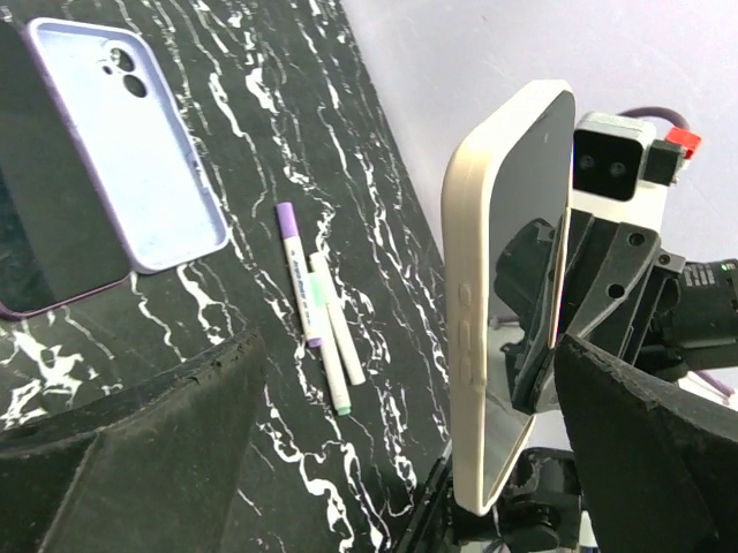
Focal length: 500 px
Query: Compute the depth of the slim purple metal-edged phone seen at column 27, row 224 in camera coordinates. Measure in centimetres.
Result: ~24.4 centimeters.
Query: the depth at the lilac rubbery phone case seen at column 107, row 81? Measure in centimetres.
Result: ~30.5 centimeters.
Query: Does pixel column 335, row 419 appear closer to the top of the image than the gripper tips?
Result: No.
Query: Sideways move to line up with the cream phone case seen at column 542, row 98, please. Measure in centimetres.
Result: 3.7 centimeters to the right.
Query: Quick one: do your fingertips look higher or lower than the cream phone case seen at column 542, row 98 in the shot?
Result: Lower.
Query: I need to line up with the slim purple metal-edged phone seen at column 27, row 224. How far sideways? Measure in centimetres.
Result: 19.1 centimeters to the left.
